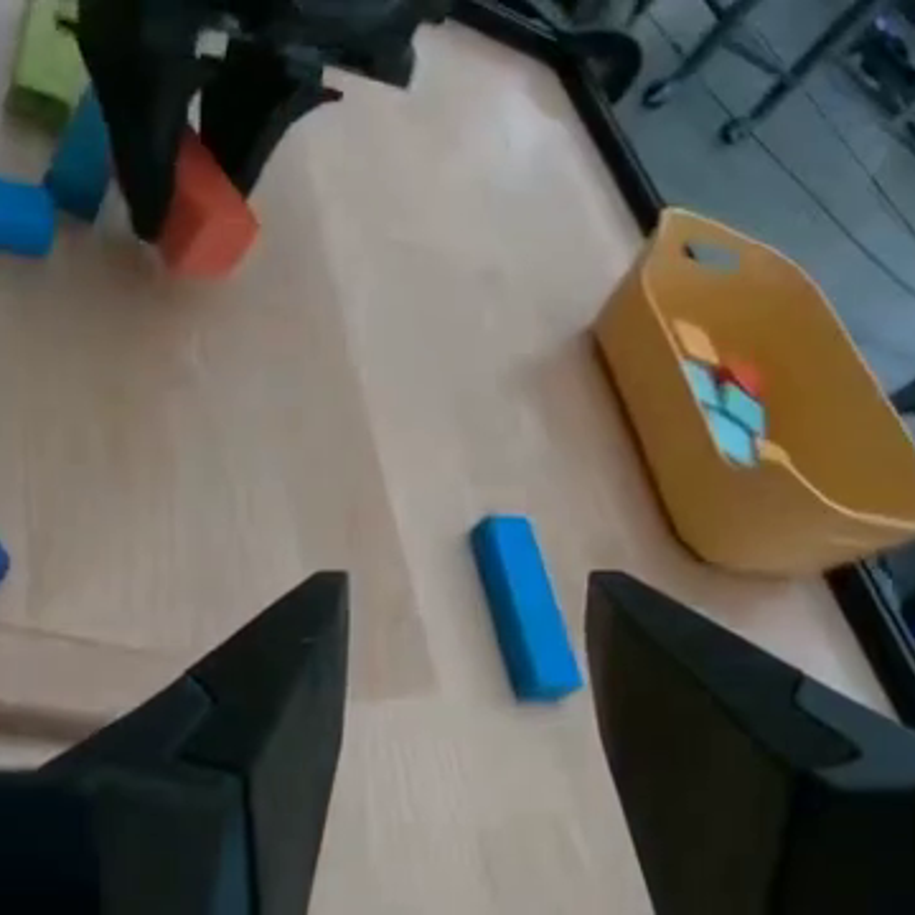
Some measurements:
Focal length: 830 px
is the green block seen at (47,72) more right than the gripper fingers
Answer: no
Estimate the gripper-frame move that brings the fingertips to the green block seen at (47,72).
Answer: 161 millimetres left, then 90 millimetres up, then 303 millimetres forward
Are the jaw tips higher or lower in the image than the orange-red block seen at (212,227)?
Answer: lower
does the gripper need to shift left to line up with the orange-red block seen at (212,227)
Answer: yes
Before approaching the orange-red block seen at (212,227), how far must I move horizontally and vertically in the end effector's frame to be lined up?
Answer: 76 millimetres left, then 30 millimetres up
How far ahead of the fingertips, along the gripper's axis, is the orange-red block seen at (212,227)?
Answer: about 221 millimetres
